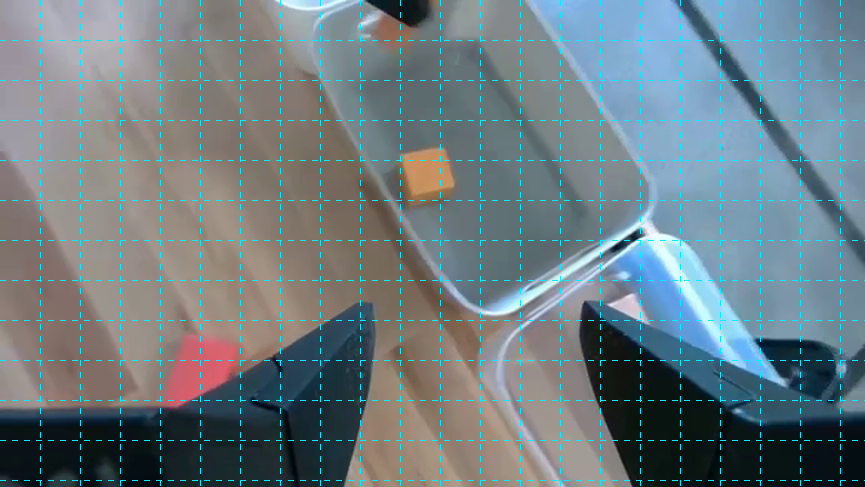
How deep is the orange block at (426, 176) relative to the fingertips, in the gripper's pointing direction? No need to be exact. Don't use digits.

one hundred ninety-three millimetres

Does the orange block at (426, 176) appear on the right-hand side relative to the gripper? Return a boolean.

false

